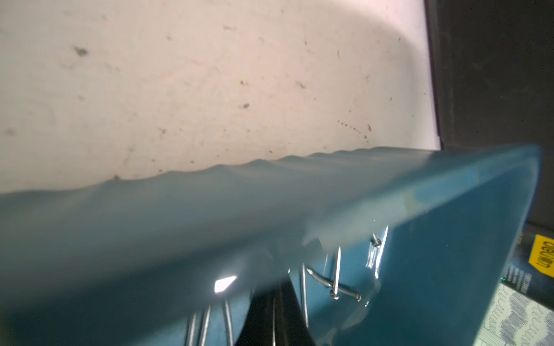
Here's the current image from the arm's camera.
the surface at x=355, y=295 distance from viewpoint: 15.4 centimetres.
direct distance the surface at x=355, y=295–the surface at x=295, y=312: 11.5 centimetres.
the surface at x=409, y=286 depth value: 14.5 centimetres.
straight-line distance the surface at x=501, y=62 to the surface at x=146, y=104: 17.8 centimetres.
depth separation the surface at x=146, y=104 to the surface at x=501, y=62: 4.8 centimetres.
